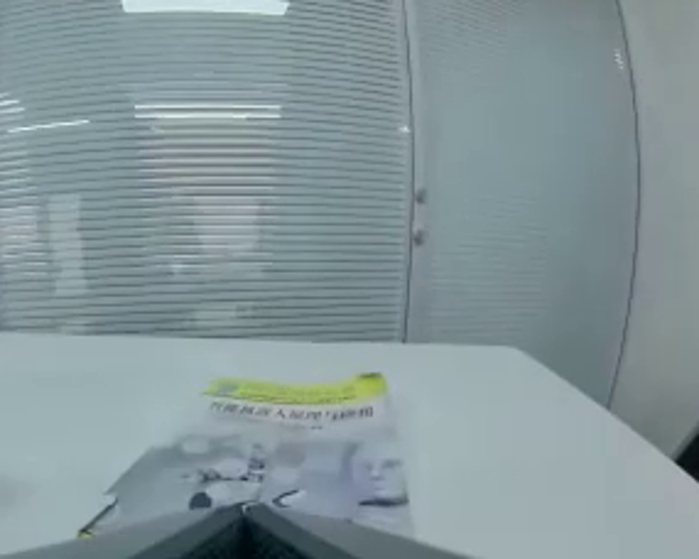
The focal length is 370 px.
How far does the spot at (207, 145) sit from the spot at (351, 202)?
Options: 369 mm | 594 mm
369 mm

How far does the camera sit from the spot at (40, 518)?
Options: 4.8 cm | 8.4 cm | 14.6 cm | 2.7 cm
14.6 cm

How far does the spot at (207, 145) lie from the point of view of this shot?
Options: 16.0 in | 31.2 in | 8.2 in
31.2 in

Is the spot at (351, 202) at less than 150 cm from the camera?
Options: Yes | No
Yes

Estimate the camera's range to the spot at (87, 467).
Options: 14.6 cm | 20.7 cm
20.7 cm

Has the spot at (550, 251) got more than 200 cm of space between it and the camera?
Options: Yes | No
No

